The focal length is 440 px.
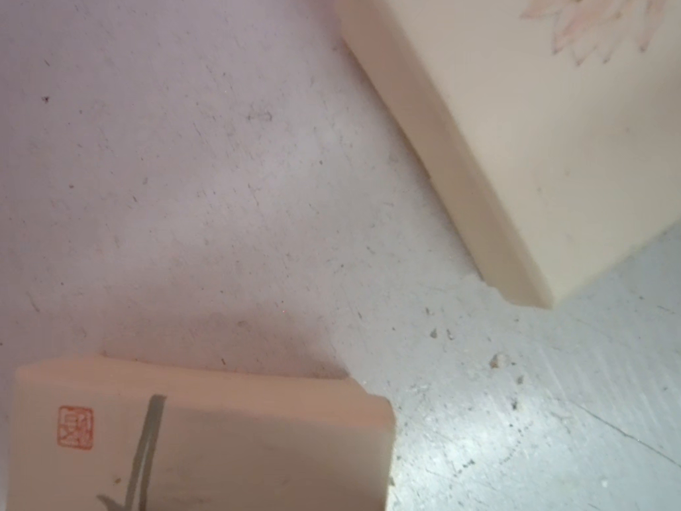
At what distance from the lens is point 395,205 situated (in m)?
0.14

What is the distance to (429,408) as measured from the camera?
0.458ft

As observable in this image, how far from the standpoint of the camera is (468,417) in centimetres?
14.1

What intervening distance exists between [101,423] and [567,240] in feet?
0.37

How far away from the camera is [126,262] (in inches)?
4.98

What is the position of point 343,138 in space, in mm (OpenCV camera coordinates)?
(0, -32, 137)

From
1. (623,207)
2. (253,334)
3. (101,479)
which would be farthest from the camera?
(253,334)

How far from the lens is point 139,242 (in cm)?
12.7

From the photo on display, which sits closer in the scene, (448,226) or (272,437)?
(272,437)

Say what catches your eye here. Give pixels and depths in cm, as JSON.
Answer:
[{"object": "stamped box", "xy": [248, 447], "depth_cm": 9.4}]

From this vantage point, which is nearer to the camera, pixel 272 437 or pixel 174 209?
pixel 272 437

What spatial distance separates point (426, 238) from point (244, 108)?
2.56 inches

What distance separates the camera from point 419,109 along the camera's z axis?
0.12 m

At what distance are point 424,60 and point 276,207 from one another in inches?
2.08

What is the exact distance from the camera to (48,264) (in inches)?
4.84

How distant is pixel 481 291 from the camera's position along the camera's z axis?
5.61 inches

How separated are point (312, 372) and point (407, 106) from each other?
75 millimetres

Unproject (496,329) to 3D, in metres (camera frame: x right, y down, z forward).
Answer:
(0.046, 0.022, 0.143)
